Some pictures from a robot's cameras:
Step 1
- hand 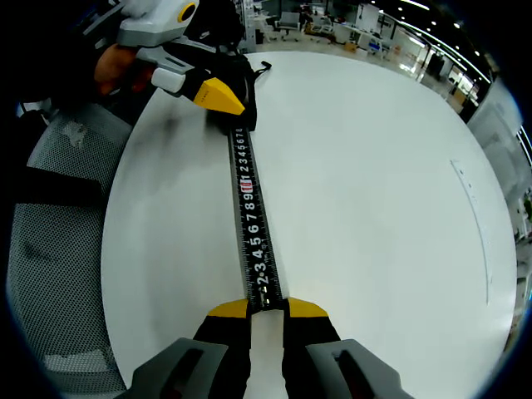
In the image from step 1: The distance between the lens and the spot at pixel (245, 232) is 5.0 inches.
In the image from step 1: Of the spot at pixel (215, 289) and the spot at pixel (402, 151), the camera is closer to the spot at pixel (215, 289).
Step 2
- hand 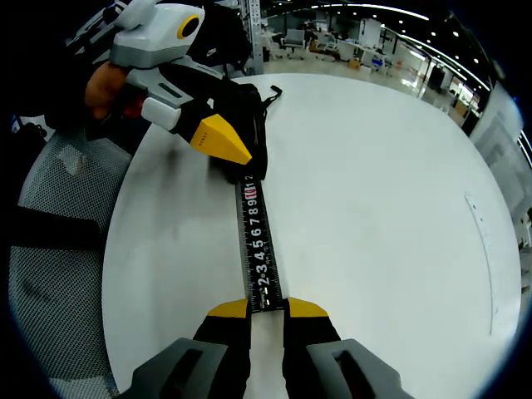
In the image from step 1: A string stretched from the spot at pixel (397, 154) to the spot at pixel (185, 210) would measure 10.3 inches.
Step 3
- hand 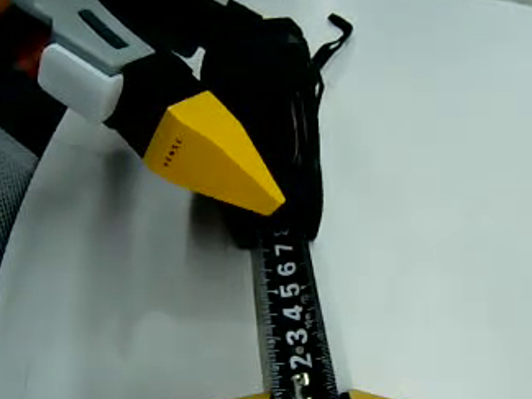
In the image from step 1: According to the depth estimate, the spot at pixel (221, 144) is 7.2 inches from the camera.
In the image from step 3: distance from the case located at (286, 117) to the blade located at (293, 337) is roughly 3.4 inches
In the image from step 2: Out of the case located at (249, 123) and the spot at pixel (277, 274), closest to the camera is the spot at pixel (277, 274).
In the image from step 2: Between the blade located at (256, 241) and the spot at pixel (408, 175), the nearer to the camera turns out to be the blade located at (256, 241).
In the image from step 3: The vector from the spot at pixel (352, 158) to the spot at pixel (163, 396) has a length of 6.1 inches.
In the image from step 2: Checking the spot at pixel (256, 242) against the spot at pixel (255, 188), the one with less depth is the spot at pixel (256, 242).
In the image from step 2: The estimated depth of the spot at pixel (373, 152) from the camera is 7.8 inches.
